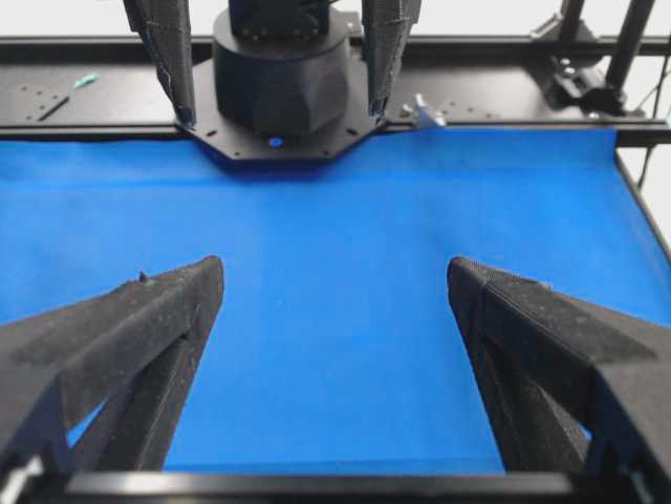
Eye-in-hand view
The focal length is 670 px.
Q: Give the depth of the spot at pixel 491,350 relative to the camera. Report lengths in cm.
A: 14.0 cm.
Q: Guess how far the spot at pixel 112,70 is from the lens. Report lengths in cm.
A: 72.4 cm.
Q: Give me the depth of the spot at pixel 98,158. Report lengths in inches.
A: 23.7 in.
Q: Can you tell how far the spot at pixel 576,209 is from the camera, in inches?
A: 22.7 in.
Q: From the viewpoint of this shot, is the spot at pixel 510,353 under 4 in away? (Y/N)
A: N.
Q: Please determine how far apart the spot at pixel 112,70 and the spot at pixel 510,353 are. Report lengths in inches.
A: 27.1 in.
